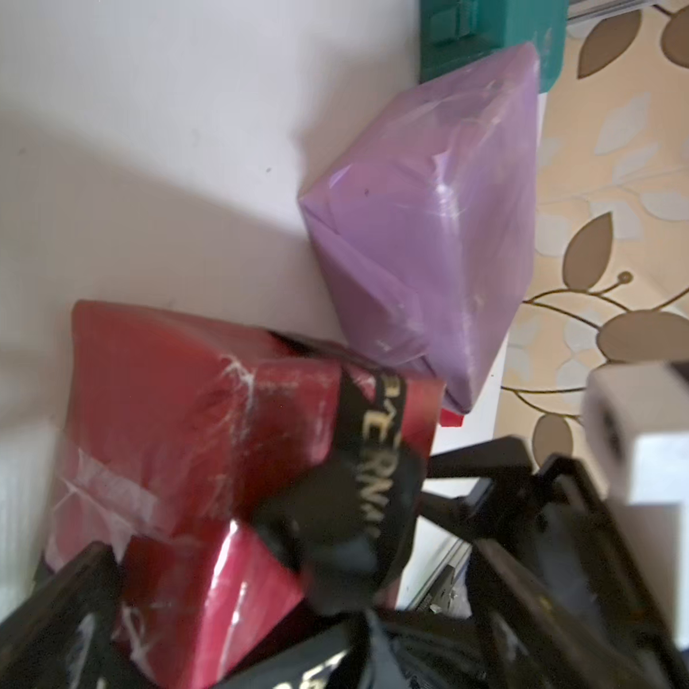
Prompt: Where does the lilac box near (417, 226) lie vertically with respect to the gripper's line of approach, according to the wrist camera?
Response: up 5.7 centimeters

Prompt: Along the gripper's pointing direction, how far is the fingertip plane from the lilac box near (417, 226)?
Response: 10.2 centimeters

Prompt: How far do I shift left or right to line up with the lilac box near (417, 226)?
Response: right 5.2 centimeters

